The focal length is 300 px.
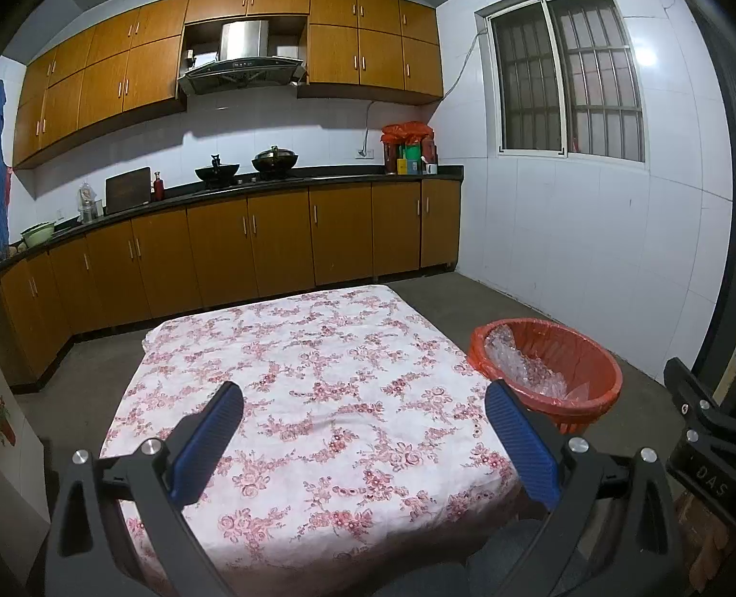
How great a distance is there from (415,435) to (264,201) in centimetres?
163.0

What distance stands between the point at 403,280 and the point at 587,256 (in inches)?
51.60

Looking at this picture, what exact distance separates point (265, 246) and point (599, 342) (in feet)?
6.618

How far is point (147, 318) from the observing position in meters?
1.503

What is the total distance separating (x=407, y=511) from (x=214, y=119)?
95.81 inches

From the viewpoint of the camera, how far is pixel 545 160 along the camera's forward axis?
1344 millimetres

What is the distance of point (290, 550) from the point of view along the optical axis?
176mm

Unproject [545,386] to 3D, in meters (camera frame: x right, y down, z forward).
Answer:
(0.283, 0.139, 0.390)

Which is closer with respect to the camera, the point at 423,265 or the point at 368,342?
the point at 368,342

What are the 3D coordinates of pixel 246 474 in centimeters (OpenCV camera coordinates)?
(-12.4, 18.0, 24.3)

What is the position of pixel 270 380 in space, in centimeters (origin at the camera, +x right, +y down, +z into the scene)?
(-13.9, 11.7, 39.2)

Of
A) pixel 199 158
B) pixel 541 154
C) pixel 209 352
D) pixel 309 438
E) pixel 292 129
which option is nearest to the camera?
pixel 309 438

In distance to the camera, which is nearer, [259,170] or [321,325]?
[321,325]

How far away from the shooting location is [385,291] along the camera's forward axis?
2.253 ft

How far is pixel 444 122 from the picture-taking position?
2.049 metres

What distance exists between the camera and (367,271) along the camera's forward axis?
2039mm

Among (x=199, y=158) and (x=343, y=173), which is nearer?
(x=199, y=158)

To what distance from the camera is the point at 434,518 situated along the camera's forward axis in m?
0.211

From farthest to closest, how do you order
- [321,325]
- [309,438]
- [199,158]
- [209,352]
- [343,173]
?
[343,173], [199,158], [321,325], [209,352], [309,438]

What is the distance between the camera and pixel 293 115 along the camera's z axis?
1.919 m

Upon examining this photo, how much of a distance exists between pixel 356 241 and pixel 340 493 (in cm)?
178.2

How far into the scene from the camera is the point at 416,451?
0.277 metres

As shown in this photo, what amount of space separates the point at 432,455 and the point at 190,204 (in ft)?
5.692
